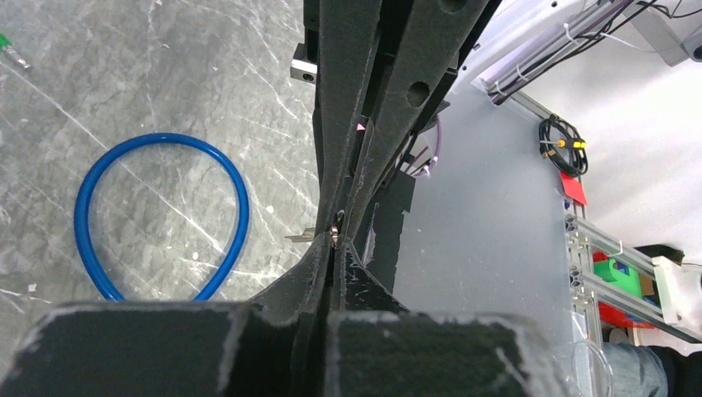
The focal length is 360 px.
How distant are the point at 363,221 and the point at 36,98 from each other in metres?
0.410

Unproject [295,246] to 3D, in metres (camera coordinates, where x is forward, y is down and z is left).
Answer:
(0.460, 0.059, 0.070)

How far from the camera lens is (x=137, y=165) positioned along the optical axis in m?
0.408

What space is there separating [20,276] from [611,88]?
1.230m

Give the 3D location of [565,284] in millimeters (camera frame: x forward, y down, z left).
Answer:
(677, 159, -412)

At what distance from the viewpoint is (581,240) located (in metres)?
0.737

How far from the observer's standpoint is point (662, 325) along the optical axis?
775mm

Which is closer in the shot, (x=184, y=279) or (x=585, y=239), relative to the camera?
(x=184, y=279)

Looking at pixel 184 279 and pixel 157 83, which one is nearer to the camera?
pixel 184 279

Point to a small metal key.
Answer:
[334, 230]

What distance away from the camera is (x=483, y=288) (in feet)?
1.896

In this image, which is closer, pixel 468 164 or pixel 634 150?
pixel 468 164

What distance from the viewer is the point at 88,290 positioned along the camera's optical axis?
34.6 cm

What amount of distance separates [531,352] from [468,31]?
0.109 meters

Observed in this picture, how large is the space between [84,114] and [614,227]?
1936 mm

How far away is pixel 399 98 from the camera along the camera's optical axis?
0.429ft

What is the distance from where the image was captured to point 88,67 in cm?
42.2

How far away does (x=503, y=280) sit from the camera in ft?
1.985
